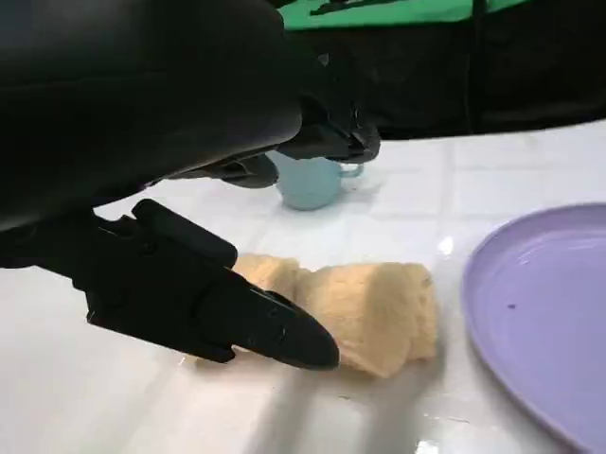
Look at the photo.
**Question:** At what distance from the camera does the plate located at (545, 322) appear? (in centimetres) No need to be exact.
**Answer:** Depth: 23 cm.

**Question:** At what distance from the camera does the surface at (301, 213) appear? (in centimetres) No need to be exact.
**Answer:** Depth: 41 cm.

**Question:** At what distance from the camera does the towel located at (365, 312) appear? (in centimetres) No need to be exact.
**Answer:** Depth: 19 cm.

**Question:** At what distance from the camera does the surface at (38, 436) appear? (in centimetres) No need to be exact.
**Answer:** Depth: 25 cm.

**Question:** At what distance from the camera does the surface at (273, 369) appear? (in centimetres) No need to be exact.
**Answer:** Depth: 25 cm.

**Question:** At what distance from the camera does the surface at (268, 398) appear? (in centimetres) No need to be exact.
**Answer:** Depth: 23 cm.

